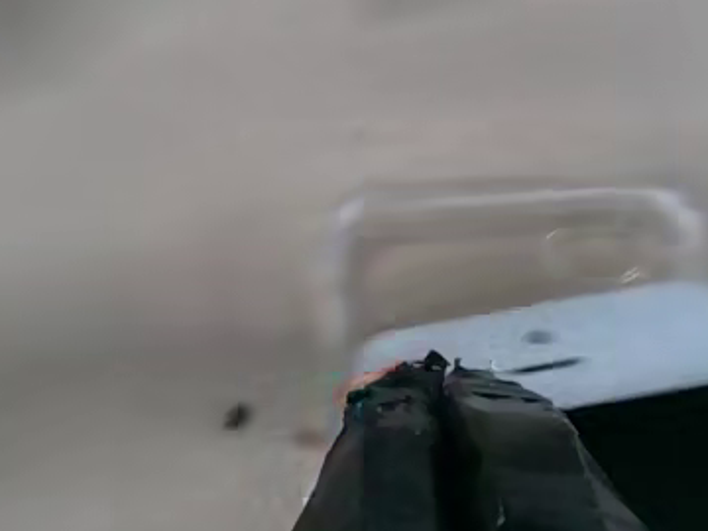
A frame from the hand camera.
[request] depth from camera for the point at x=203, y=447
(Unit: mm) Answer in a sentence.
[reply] It's roughly 106 mm from the lens.
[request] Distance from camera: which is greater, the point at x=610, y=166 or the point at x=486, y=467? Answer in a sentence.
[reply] It would be the point at x=610, y=166.
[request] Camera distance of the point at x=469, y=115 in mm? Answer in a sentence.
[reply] It's 130 mm away.
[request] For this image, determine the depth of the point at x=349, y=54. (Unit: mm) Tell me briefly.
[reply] Approximately 134 mm.
